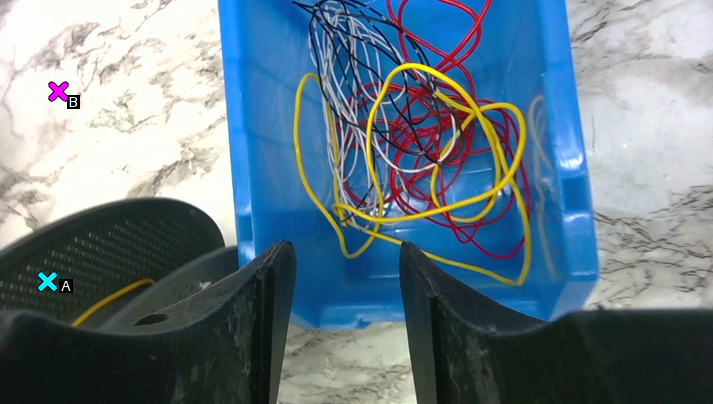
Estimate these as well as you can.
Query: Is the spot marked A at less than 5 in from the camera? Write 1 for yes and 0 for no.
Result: 0
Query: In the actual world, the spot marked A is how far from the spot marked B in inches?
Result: ~11.5 in
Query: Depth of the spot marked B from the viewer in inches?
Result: ~14.7 in
